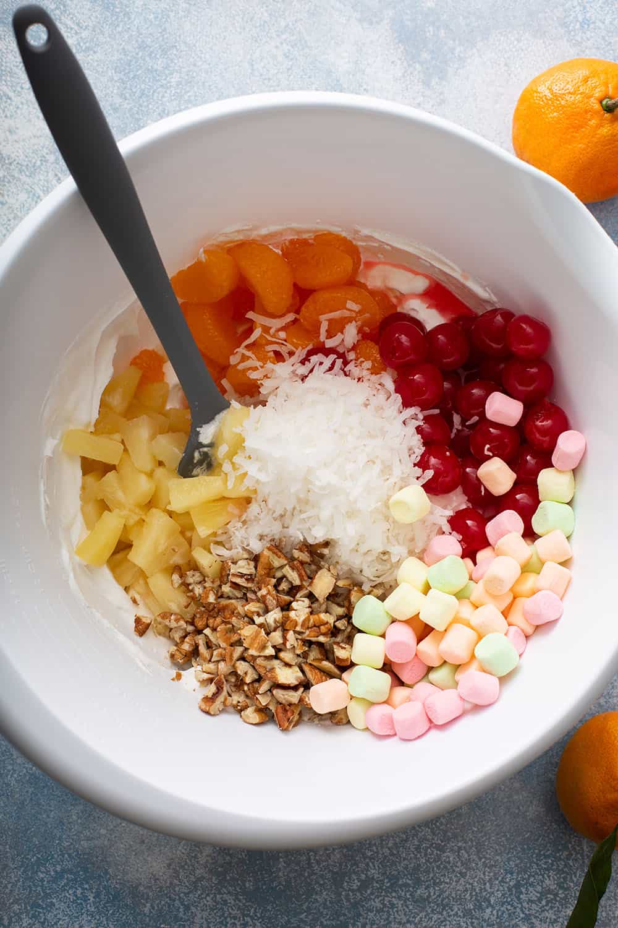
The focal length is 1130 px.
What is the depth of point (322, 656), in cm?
46.4
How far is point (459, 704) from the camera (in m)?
0.437
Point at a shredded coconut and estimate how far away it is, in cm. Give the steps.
Pixel: (334, 467)
Edges: (280, 365), (391, 580)
Span in the image = sqrt((391 - 280)^2 + (580 - 365)^2) = 242 px
Physical span: about 10.1 cm
Distance = focal length * physical span / span in the image = 1130 * 10.1 / 242 = 47.2 cm
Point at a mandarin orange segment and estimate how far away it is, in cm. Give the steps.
Pixel: (342, 304)
Edges: (300, 311), (379, 308)
Span in the image = sqrt((379 - 300)^2 + (311 - 308)^2) = 79 px
Physical span: about 3.3 cm
Distance = focal length * physical span / span in the image = 1130 * 3.3 / 79 = 47.2 cm
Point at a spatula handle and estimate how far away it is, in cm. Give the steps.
Pixel: (109, 197)
Edges: (24, 7), (213, 416)
Span in the image = sqrt((213 - 24)^2 + (416 - 7)^2) = 451 px
Physical span: about 15.6 cm
Distance = focal length * physical span / span in the image = 1130 * 15.6 / 451 = 39.1 cm
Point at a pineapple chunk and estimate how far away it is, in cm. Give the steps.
Pixel: (159, 544)
Edges: (148, 575), (169, 516)
Span in the image = sqrt((169 - 148)^2 + (575 - 516)^2) = 63 px
Physical span: about 2.6 cm
Distance = focal length * physical span / span in the image = 1130 * 2.6 / 63 = 46.6 cm
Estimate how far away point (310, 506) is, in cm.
47.0
